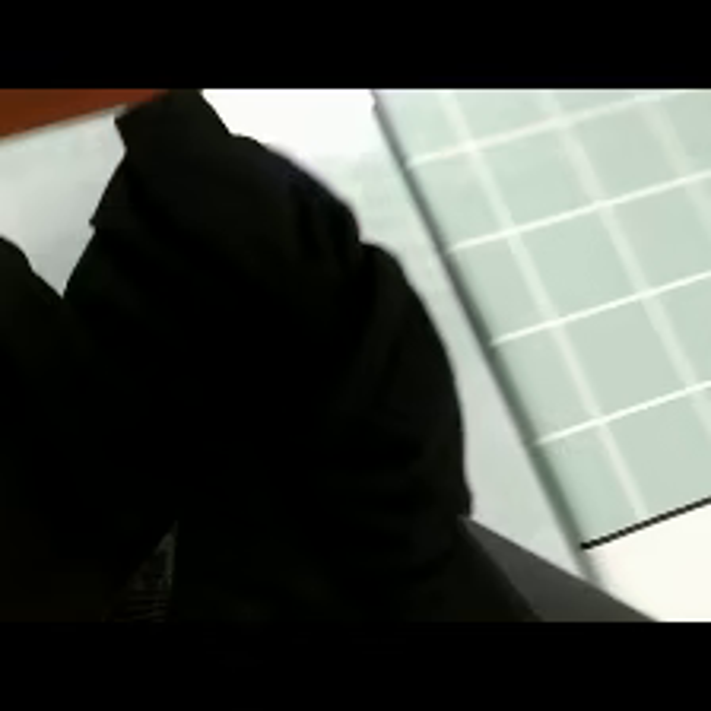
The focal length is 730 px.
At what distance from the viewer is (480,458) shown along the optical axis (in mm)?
340

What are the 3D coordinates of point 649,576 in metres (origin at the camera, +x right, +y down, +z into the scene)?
(0.156, 0.083, 0.334)

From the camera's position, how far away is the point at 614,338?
35.6 centimetres

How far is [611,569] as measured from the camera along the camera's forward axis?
1.093ft

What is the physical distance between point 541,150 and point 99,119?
0.736 ft

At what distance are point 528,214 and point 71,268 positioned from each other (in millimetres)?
226

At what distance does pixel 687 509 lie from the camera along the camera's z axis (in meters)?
0.34

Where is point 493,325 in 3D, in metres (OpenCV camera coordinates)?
(0.090, -0.034, 0.354)

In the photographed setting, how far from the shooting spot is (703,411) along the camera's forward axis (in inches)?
13.82

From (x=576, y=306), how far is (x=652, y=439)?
0.07 metres

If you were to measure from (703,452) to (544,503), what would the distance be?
0.08m

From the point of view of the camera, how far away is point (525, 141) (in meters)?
0.38

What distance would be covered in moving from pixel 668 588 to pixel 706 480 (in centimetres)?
5.4

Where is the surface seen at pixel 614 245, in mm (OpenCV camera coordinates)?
(154, -75, 367)

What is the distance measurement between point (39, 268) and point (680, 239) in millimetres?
317

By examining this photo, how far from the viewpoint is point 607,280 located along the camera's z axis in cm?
36.3

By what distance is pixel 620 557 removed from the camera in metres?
0.34

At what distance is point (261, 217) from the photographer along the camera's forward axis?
0.26m
